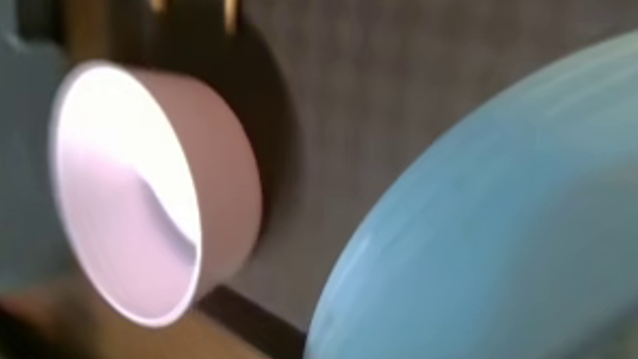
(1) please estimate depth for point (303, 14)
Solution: About 10.8 inches.
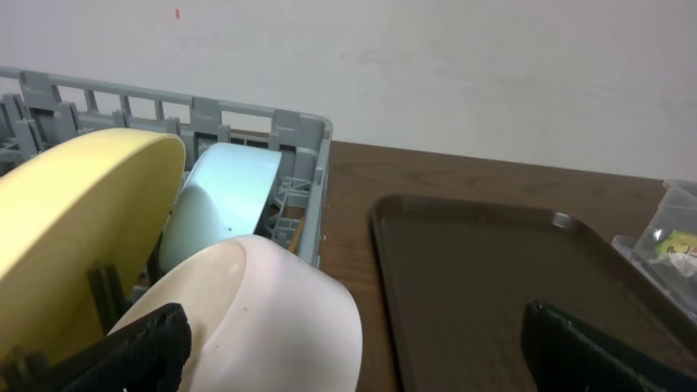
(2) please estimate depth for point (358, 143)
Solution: About 24.5 inches.
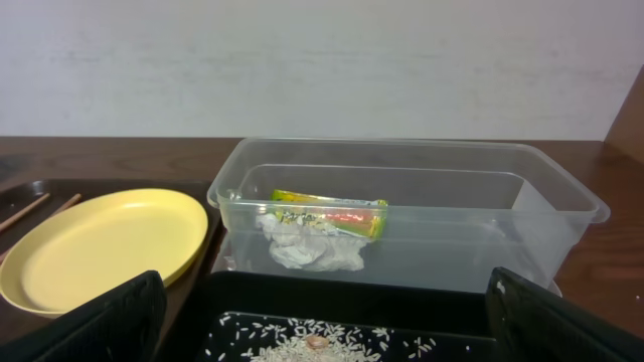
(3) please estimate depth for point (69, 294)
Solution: About 11.5 inches.
